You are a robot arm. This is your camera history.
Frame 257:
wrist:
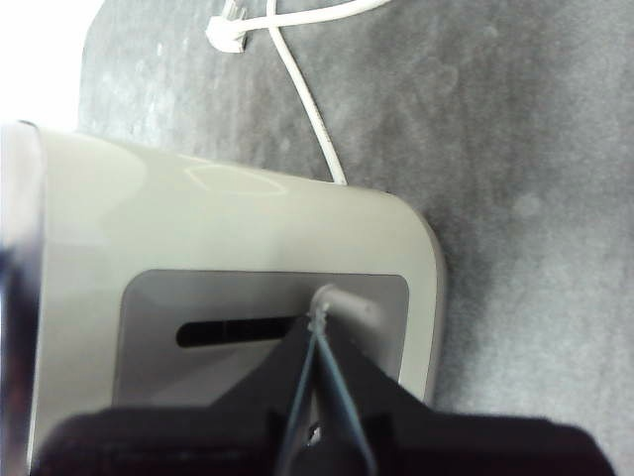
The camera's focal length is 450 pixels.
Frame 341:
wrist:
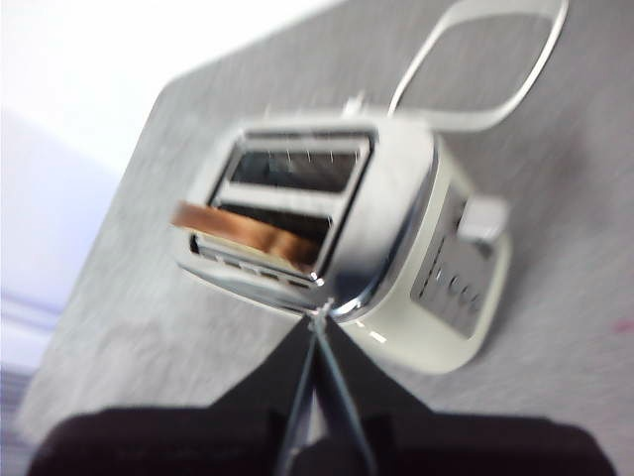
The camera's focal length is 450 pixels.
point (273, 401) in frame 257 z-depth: 8.1 cm
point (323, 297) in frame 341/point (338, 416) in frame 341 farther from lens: point (323, 297) in frame 341
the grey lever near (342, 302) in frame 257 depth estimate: 15.3 cm
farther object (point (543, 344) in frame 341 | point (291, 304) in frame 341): point (543, 344) in frame 341
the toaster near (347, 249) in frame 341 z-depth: 28.5 cm
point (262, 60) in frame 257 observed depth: 36.7 cm
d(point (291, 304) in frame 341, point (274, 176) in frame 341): 14.8 cm
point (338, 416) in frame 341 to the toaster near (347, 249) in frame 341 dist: 19.5 cm
